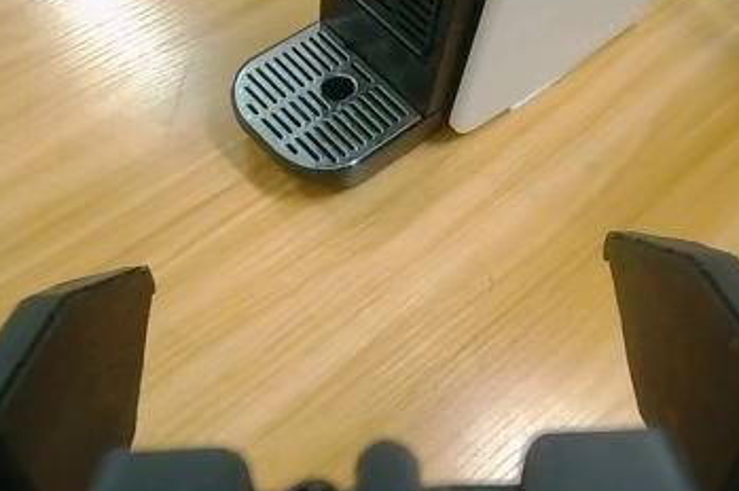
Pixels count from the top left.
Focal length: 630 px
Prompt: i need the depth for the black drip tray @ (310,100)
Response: 320 mm

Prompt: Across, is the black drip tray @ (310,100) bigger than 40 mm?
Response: yep

